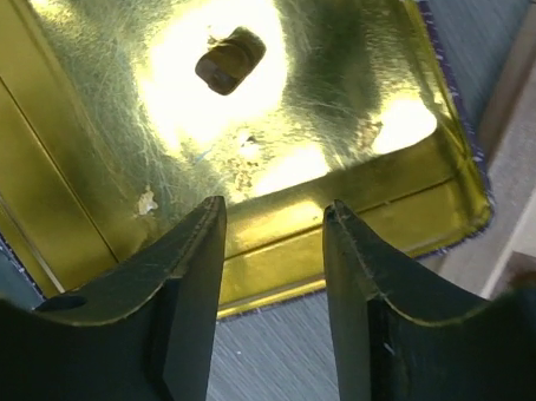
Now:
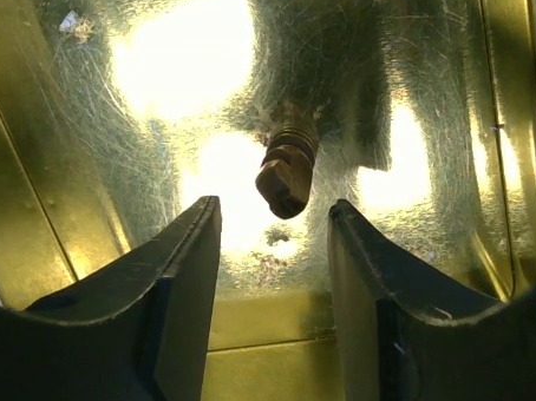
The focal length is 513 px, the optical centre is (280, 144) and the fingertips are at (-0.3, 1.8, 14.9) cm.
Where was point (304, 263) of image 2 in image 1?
[272, 160]
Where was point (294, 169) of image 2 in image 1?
[225, 55]
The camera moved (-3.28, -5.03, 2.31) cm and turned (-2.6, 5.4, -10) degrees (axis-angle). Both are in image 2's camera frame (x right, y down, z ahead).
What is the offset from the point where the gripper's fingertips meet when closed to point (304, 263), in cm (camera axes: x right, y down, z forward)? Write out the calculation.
Same point in image 1: (272, 160)
Lens distortion: small
Without the rotation = (272, 160) rotated by (2.6, -5.4, 10) degrees = (223, 131)
Disparity in y = 131 − 263 = -132 px
Pixels from centre = 131 − 144 = -13 px
Depth = (focal length × move down − pixels from centre × move ahead) / disparity = (513 × (-5.03) − (-13) × 2.31) / (-132) = (-2580.39 − (-30.03)) / (-132) = -2550.36 / (-132) = 19.3 cm
Right of the camera = (x − centre x) × depth / focal length = (304 − 280) × 19.3 / 513 = 0.9 cm
Down from the camera = (y − centre y) × depth / focal length = (263 − 144) × 19.3 / 513 = 4.5 cm
Offset = (right, down, depth) − fingertips = (0.9, 4.5, 19.3) − (-0.3, 1.8, 14.9) = (1.2, 2.7, 4.4) cm
Between the fingers? no
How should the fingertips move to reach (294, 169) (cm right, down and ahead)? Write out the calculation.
Same point in image 1: (225, 55)
Lens distortion: small
Without the rotation = (225, 55) rotated by (2.6, -5.4, 10) degrees = (194, 17)
Disparity in y = 17 − 169 = -152 px
Pixels from centre = 17 − 144 = -127 px
Depth = (focal length × move down − pixels from centre × move ahead) / disparity = (513 × (-5.03) − (-127) × 2.31) / (-152) = (-2580.39 − (-293.37)) / (-152) = -2287.02 / (-152) = 15.0 cm
Right of the camera = (x − centre x) × depth / focal length = (294 − 280) × 15.0 / 513 = 0.4 cm
Down from the camera = (y − centre y) × depth / focal length = (169 − 144) × 15.0 / 513 = 0.7 cm
Offset = (right, down, depth) − fingertips = (0.4, 0.7, 15.0) − (-0.3, 1.8, 14.9) = (0.7, -1.1, 0.1) cm
Between the fingers? maybe
